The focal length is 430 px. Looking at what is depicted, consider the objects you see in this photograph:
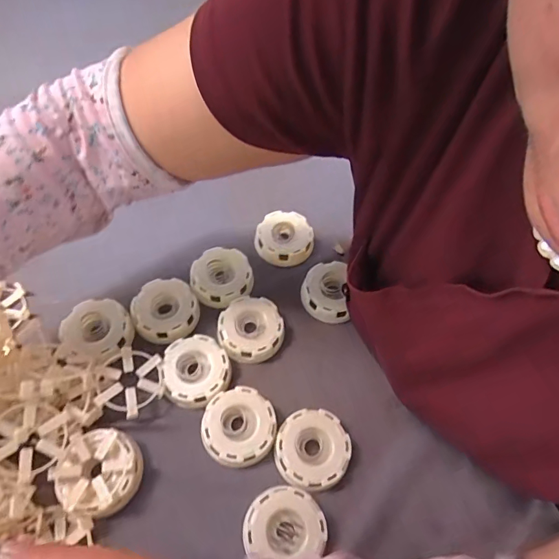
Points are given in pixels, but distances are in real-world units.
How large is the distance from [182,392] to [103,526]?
121 mm

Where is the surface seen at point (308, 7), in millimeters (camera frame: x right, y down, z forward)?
(14, -135, 215)

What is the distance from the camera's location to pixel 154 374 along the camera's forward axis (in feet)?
1.321

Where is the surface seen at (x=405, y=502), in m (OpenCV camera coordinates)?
(0.109, 0.192, 0.371)

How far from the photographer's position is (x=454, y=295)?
0.283m

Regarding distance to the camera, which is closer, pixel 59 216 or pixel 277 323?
pixel 59 216

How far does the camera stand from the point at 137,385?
0.391 m

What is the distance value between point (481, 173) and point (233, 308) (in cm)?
27.1

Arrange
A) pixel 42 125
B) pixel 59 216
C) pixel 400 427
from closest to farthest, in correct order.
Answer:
1. pixel 42 125
2. pixel 59 216
3. pixel 400 427

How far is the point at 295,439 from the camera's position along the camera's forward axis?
1.238ft

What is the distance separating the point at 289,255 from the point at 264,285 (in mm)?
44

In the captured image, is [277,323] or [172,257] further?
[172,257]

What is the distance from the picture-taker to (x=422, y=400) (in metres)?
0.342

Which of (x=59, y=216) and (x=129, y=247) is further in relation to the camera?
(x=129, y=247)

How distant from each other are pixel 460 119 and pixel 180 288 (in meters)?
0.314

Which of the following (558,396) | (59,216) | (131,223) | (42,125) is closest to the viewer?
(558,396)

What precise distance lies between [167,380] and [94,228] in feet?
0.497

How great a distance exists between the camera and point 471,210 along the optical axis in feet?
0.842

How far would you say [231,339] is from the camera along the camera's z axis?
422 mm

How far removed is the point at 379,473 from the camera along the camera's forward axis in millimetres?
381

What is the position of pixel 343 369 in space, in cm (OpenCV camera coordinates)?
(6.6, 9.2, 43.9)

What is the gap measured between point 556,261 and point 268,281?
11.73 inches

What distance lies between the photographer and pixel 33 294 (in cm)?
46.6
